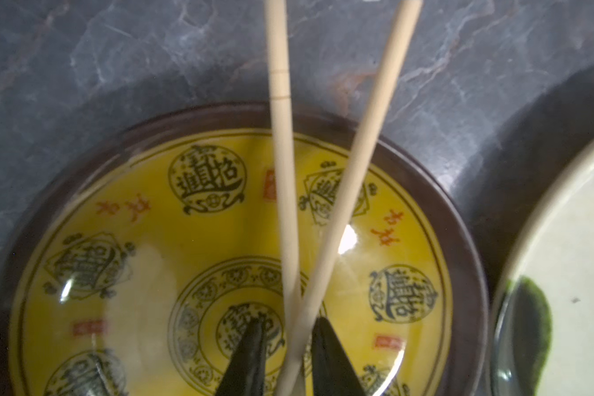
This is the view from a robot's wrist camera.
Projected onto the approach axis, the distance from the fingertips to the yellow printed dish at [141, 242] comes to 0.9 cm.
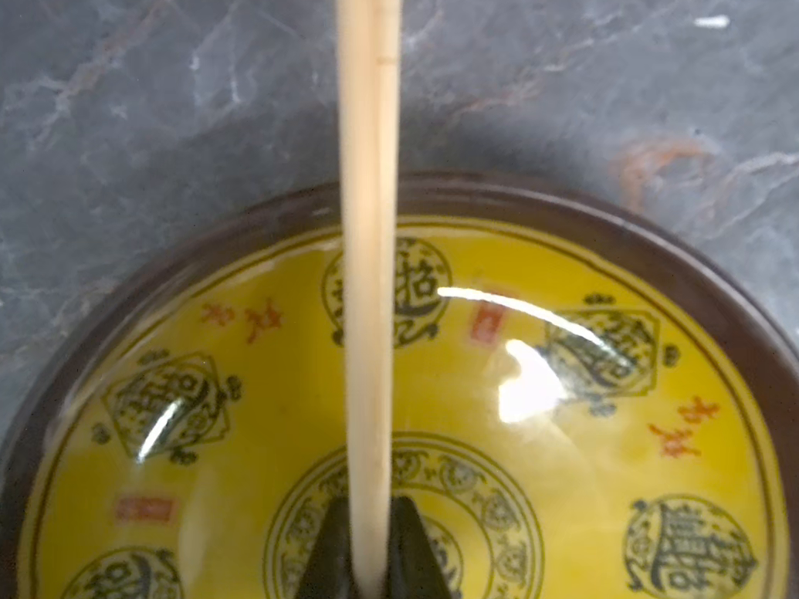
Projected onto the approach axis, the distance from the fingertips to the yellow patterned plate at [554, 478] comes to 0.5 cm.
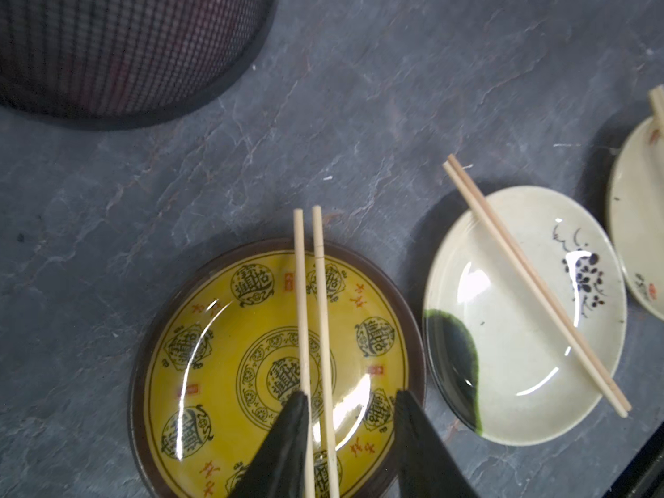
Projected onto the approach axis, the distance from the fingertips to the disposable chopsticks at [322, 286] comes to 6.6 cm.
